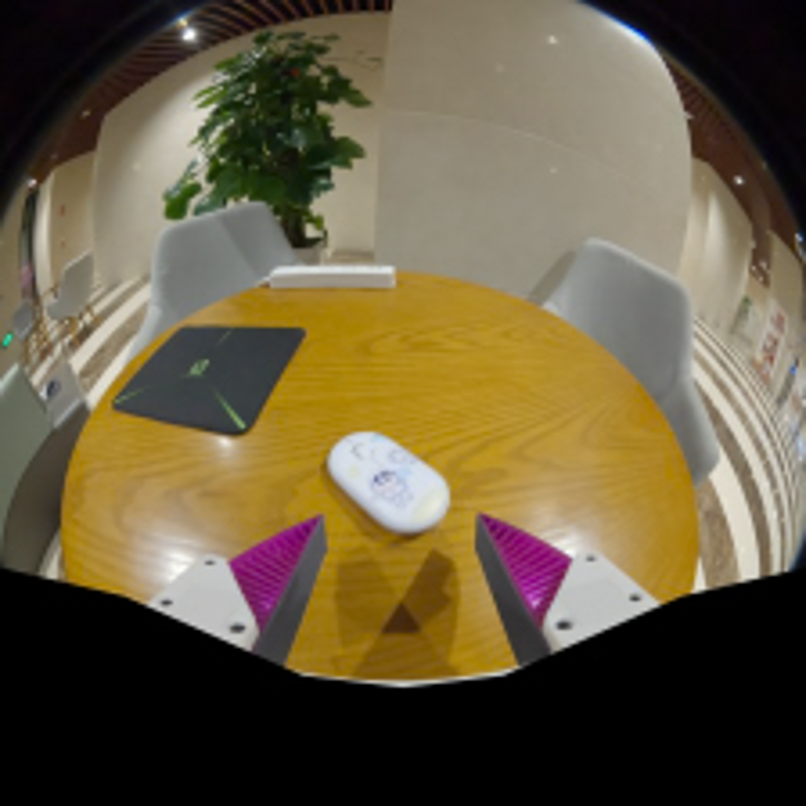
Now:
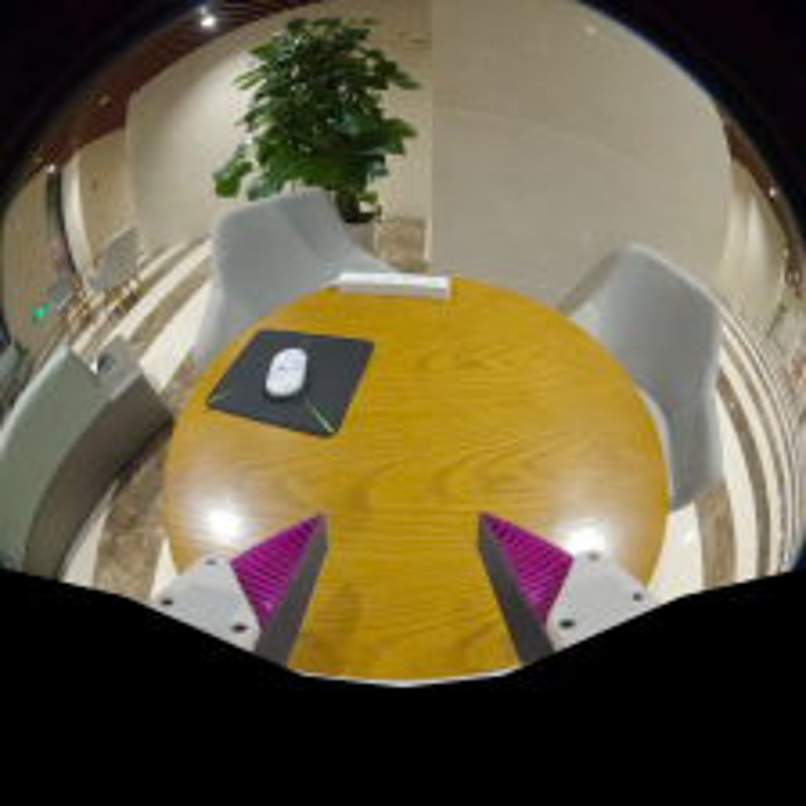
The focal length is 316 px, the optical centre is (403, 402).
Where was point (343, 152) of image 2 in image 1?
[290, 170]
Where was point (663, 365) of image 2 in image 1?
[634, 360]
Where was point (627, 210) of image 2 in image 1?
[582, 206]
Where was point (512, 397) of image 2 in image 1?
[482, 377]
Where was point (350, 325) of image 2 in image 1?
[280, 316]
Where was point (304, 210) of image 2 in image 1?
[245, 224]
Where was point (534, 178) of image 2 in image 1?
[483, 177]
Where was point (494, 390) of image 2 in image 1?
[458, 370]
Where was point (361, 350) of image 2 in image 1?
[289, 338]
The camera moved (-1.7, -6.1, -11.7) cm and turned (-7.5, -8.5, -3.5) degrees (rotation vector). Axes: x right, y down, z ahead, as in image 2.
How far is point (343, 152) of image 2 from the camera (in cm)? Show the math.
Match in image 1: (290, 170)
Lens distortion: too large to triangulate
Depth ≈ 116.5 cm
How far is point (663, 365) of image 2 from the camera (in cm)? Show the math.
Match in image 1: (634, 360)
Lens distortion: too large to triangulate
Depth ≈ 81.9 cm
